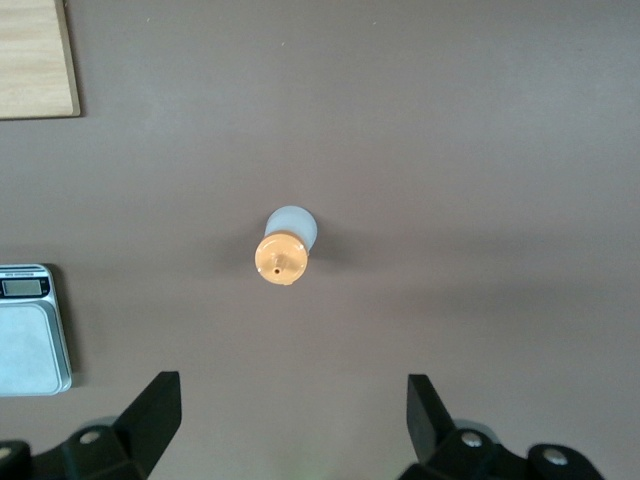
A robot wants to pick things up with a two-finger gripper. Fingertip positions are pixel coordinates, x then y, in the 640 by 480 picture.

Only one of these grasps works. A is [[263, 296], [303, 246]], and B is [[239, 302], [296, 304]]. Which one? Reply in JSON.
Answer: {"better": "A", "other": "misses"}

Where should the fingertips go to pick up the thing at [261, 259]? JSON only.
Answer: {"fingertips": [[252, 247], [307, 269]]}

